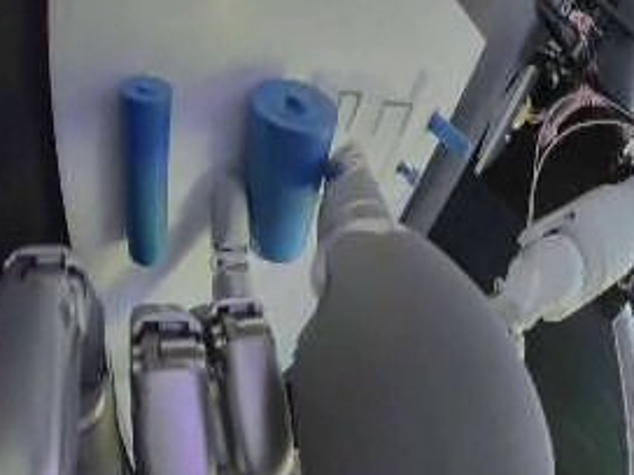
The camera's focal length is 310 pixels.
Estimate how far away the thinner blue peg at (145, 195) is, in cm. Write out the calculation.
Physical size ≈ 4.9 cm
Edges: (145, 78), (145, 266)
Size in the image = 266 − 78 = 188 px
Depth = focal length × physical size / size in the image = 310 × 4.9 / 188 = 8.1 cm
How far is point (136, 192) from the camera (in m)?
0.084
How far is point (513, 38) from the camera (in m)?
0.371
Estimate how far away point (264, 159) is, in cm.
11.2
